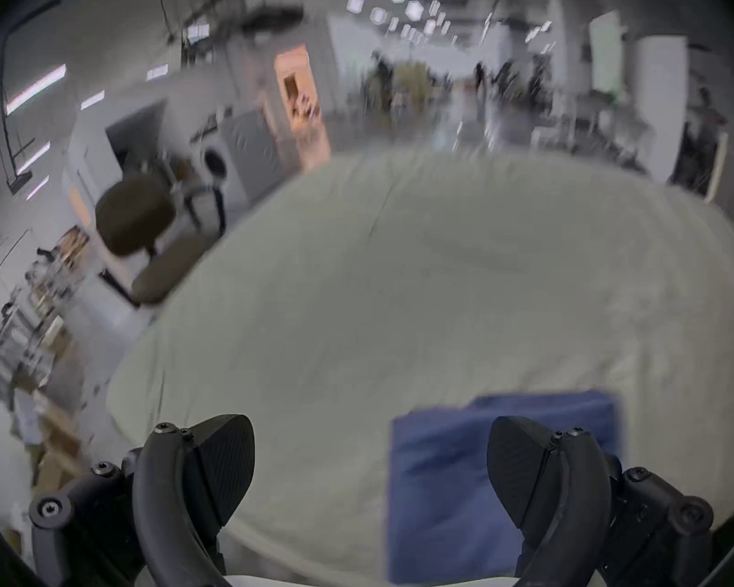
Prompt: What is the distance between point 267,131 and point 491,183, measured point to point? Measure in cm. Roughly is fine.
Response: 232cm.

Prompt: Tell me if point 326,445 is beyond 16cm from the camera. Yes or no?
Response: Yes.

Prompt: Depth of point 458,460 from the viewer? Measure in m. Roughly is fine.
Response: 0.20m.

